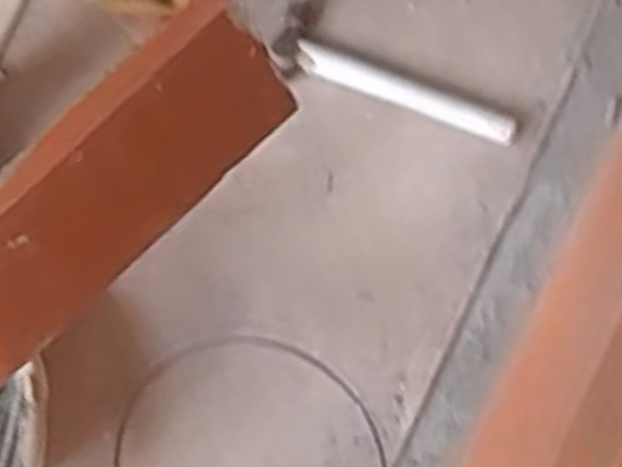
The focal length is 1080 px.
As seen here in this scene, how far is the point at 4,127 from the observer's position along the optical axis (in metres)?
1.06

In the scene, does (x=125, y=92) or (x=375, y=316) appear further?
(x=375, y=316)

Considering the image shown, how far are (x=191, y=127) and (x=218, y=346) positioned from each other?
59.9 centimetres

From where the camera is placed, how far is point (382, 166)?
41.90 inches

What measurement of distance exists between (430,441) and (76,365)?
33.3 centimetres

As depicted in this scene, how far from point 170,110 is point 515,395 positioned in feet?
2.17

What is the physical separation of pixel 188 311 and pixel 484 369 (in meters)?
0.28

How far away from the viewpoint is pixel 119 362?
39.18 inches

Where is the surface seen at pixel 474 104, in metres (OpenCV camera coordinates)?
(0.158, -0.125, 1.056)

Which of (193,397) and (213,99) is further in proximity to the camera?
(193,397)

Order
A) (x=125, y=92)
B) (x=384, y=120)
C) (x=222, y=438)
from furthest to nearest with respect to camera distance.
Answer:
(x=384, y=120)
(x=222, y=438)
(x=125, y=92)

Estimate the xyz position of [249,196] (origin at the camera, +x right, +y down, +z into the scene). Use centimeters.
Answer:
(-6.0, -3.6, 103.9)

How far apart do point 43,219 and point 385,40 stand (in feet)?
2.45

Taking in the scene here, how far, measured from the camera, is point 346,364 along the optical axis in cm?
100.6

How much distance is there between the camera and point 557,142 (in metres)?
1.07

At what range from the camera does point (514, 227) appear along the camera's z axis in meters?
1.05

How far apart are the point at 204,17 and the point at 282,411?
63.0 centimetres

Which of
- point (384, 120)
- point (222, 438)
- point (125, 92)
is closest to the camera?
point (125, 92)

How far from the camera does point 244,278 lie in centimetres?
101.8

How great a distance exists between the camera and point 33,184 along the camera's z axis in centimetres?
39.6

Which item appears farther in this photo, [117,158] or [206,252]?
[206,252]

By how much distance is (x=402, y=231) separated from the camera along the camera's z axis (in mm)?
1051

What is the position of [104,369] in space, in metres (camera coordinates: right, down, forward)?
(-0.192, 0.126, 0.994)
